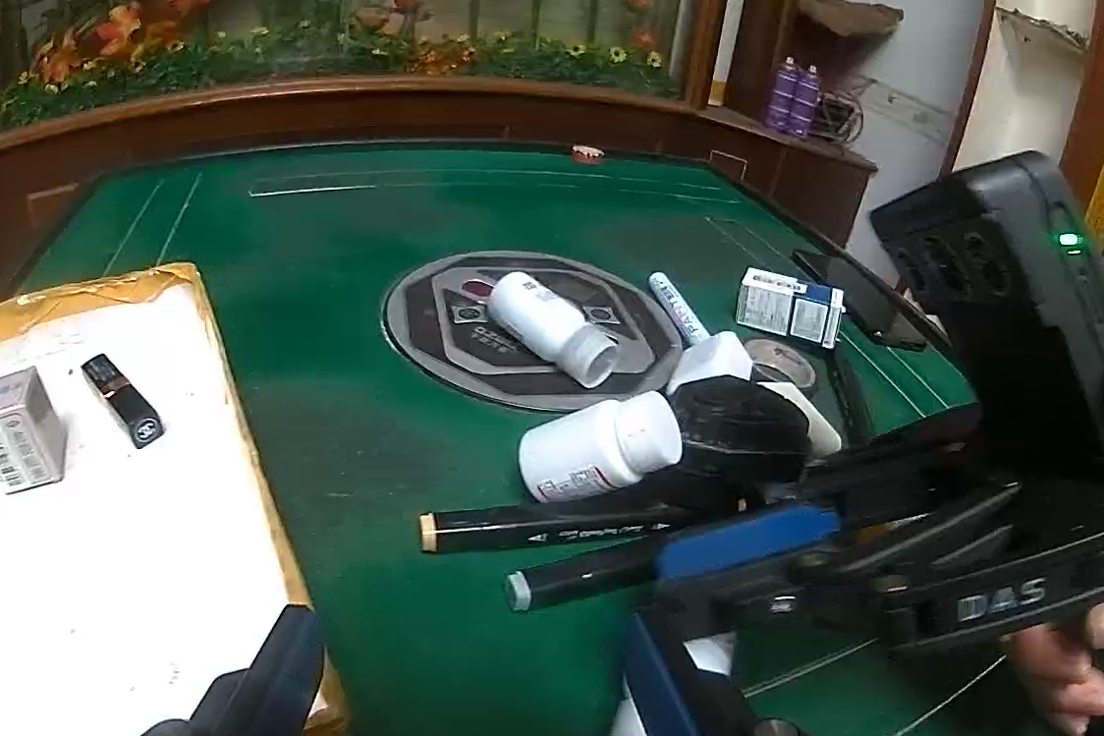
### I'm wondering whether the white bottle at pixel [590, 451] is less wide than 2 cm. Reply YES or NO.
NO.

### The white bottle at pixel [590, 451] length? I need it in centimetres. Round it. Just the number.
7

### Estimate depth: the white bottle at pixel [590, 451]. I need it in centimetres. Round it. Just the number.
23

